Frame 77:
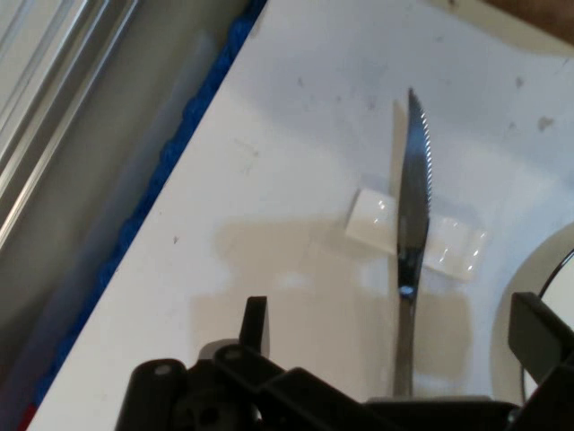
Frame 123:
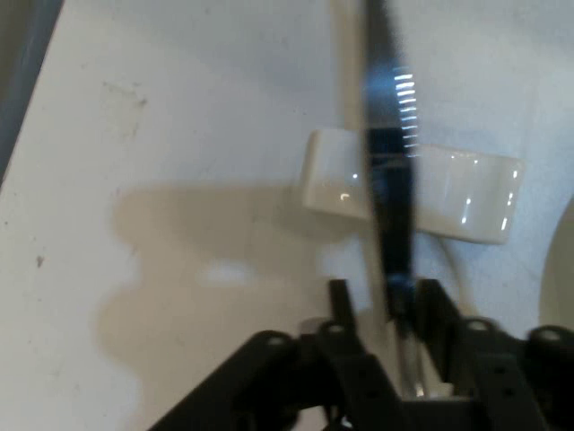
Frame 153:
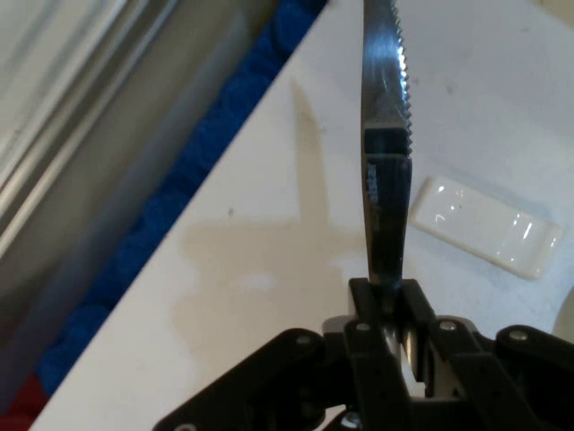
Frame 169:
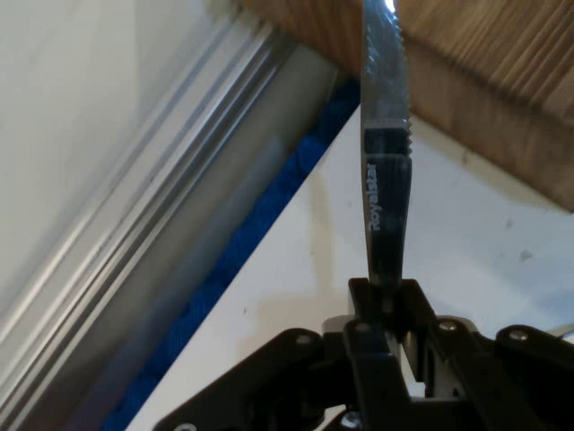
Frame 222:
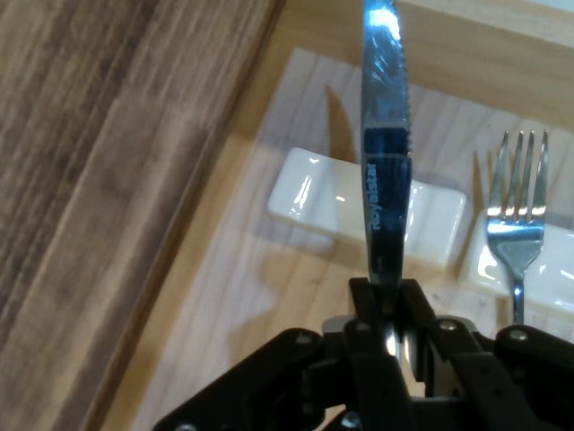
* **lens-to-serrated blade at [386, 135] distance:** 149 mm
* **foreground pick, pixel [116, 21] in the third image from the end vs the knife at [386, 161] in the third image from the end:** The knife at [386, 161] in the third image from the end
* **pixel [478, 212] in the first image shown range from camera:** 314 mm
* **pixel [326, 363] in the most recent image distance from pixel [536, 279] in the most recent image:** 184 mm
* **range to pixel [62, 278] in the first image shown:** 715 mm
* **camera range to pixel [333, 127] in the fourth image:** 719 mm
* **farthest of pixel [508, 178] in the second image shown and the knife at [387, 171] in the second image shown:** Pixel [508, 178] in the second image shown
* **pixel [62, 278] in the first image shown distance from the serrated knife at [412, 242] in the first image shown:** 550 mm
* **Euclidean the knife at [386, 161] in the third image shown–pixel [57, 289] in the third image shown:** 644 mm
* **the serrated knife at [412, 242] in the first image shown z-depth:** 309 mm
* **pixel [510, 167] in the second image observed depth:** 194 mm
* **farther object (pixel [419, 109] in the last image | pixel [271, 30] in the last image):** Pixel [419, 109] in the last image
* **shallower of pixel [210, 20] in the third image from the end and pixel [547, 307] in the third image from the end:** Pixel [547, 307] in the third image from the end
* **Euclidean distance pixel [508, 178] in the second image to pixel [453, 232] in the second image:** 27 mm
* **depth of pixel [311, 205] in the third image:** 340 mm
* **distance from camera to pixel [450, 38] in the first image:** 328 mm
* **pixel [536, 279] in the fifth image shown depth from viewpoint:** 274 mm
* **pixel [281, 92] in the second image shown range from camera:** 218 mm
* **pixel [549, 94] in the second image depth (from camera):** 207 mm
